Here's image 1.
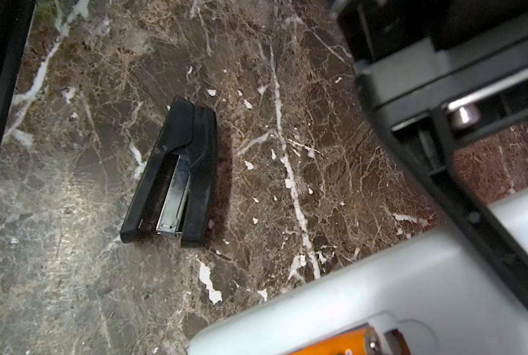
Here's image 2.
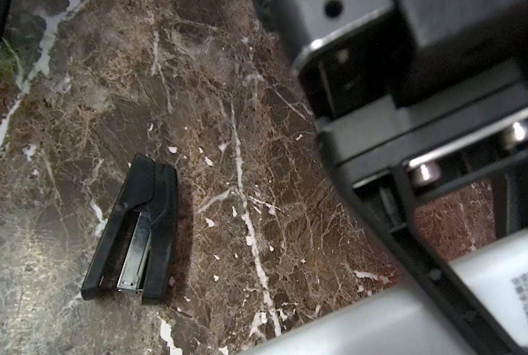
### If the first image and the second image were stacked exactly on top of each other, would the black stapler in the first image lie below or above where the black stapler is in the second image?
Above.

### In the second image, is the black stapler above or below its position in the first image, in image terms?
Below.

